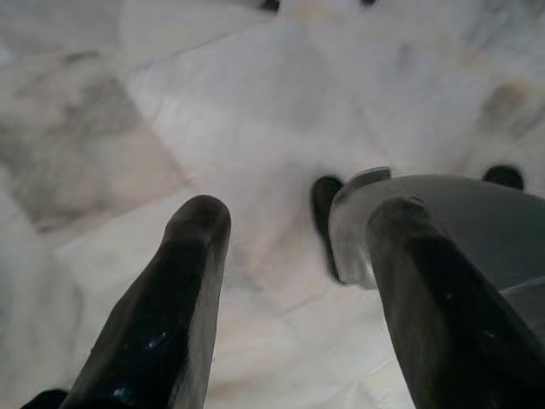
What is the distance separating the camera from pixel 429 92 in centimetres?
58.3

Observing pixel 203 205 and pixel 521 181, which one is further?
pixel 521 181

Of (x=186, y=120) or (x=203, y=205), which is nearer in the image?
(x=203, y=205)

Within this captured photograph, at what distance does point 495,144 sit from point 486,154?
2.3cm

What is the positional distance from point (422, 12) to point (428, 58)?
7.3 cm

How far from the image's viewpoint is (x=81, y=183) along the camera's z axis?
2.035 feet

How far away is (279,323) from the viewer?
2.081 feet

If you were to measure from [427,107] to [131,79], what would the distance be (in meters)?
0.503

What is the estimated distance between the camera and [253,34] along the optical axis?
22.80 inches

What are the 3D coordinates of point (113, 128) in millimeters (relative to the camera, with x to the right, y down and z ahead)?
(-277, -132, 606)

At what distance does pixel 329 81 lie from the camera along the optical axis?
0.586 m

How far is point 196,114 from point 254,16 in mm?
187

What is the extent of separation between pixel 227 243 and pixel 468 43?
636mm

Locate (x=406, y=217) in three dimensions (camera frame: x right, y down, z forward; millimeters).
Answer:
(34, 3, 90)

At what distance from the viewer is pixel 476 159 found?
23.33 inches

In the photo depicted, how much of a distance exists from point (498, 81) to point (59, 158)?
0.765 metres

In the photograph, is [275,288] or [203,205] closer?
[203,205]

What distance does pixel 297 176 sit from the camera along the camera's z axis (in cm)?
60.5

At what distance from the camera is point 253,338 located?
25.17 inches

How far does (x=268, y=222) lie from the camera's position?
61.5 cm

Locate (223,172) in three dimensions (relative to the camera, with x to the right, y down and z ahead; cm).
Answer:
(-8.4, -5.5, 60.7)
